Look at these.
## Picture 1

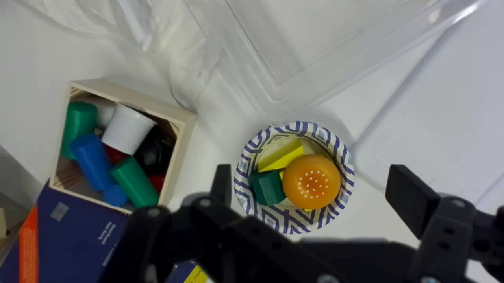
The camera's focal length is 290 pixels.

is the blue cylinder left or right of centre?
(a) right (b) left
b
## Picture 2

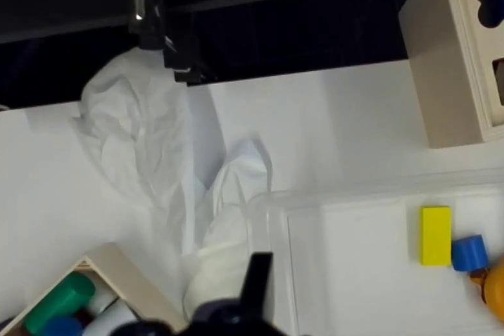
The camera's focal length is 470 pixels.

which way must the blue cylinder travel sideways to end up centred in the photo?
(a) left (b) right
a
